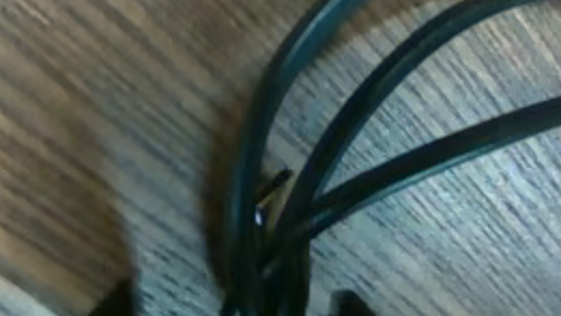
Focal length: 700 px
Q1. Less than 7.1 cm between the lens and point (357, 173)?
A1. no

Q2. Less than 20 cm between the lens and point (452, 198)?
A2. yes

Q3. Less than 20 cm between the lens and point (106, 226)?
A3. yes

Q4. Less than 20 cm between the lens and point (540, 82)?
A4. yes

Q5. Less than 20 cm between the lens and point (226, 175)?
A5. yes

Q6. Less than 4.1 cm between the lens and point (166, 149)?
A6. no

